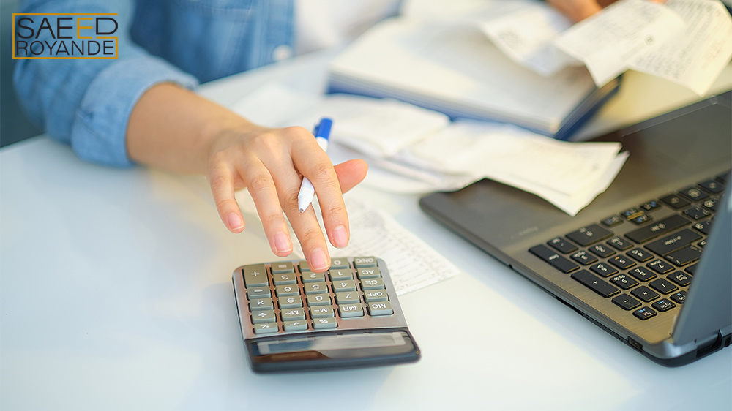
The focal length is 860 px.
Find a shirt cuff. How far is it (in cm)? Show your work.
Pixel: (118, 107)
Edge pixels: (78, 155), (157, 58)
Apparent span = √((157 − 78)² + (155 − 58)²) = 125 px
Real span ≈ 10.8 cm
Distance = focal length × real span / apparent span = 860 × 10.8 / 125 = 74.3 cm
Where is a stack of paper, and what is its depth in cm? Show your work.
Pixel: (440, 145)
Edge pixels: (232, 107), (610, 181)
Apparent span = √((610 − 232)² + (181 − 107)²) = 385 px
Real span ≈ 33.6 cm
Distance = focal length × real span / apparent span = 860 × 33.6 / 385 = 75.1 cm
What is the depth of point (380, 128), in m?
0.76
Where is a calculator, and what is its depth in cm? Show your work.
Pixel: (321, 315)
Edge pixels: (238, 308), (406, 324)
Apparent span = √((406 − 238)² + (324 − 308)²) = 169 px
Real span ≈ 10.9 cm
Distance = focal length × real span / apparent span = 860 × 10.9 / 169 = 55.5 cm
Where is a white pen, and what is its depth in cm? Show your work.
Pixel: (307, 183)
Edge pixels: (301, 212), (327, 118)
Apparent span = √((327 − 301)² + (212 − 118)²) = 98 px
Real span ≈ 6.9 cm
Distance = focal length × real span / apparent span = 860 × 6.9 / 98 = 60.6 cm
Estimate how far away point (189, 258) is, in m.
0.64
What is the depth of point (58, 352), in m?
0.55
